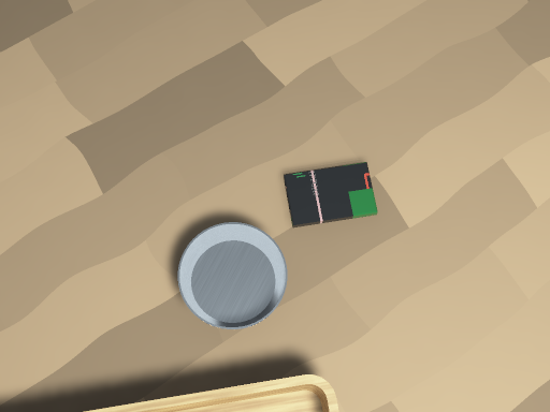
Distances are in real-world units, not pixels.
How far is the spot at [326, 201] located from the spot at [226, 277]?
0.08 meters
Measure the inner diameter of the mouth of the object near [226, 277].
0.07 meters
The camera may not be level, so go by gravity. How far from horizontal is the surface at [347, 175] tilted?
0 deg
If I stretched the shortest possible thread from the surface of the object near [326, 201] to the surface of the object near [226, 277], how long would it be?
0.02 meters
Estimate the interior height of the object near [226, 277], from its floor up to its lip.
0.02 meters
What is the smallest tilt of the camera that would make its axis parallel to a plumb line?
17 deg
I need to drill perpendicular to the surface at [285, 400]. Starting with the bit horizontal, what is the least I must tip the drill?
90 deg
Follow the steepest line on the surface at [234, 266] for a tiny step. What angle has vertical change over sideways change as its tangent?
0 deg
